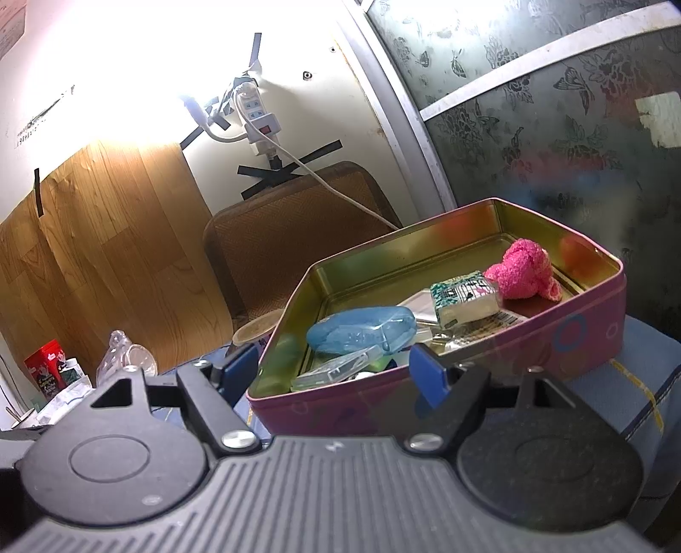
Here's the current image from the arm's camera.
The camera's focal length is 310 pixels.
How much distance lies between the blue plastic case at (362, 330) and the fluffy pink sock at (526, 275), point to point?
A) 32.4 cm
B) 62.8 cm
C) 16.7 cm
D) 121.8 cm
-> C) 16.7 cm
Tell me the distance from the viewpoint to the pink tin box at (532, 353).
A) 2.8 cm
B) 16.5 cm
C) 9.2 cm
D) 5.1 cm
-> B) 16.5 cm
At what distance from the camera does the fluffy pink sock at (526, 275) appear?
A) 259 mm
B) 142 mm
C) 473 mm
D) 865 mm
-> A) 259 mm
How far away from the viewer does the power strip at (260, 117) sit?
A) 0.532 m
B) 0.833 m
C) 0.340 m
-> A) 0.532 m
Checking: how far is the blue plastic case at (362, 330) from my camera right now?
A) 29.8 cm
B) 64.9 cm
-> A) 29.8 cm
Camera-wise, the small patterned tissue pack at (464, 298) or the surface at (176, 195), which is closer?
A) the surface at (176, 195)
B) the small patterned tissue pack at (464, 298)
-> B) the small patterned tissue pack at (464, 298)
